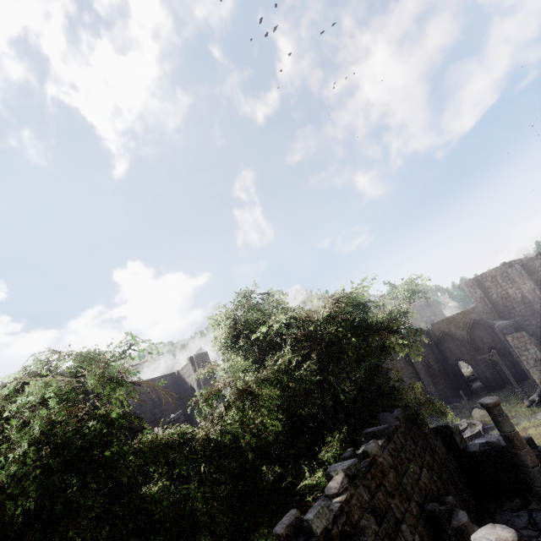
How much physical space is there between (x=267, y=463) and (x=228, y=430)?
2.69 metres

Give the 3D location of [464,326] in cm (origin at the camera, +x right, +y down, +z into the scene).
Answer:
(2638, 764, 3678)

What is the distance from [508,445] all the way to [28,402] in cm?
1411

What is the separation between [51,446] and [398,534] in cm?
754

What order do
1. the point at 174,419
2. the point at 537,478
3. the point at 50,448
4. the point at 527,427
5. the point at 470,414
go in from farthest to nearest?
the point at 470,414 > the point at 527,427 > the point at 174,419 > the point at 537,478 > the point at 50,448

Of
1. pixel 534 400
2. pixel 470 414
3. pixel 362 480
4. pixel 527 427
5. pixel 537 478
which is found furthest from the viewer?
pixel 470 414

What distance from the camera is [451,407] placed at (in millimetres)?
32281

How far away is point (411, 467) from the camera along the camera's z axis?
8008mm

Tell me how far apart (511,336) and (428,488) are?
21.5 meters

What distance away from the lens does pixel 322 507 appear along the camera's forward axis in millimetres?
4965

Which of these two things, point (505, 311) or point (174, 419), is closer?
point (174, 419)

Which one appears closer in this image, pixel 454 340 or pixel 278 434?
pixel 278 434

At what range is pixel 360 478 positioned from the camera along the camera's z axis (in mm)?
6121

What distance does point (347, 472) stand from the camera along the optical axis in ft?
20.2

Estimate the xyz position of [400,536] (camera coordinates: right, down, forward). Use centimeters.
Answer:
(289, 592, 602)

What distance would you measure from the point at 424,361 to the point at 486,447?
2852cm

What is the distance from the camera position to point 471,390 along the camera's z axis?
35375 millimetres

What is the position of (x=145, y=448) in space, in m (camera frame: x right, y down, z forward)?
(-3.57, 5.10, 7.75)

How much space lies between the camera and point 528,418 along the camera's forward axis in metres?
20.7

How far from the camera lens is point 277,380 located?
338 inches

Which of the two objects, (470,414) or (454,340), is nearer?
(470,414)

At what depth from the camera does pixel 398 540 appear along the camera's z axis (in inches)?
233

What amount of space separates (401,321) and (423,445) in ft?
14.1
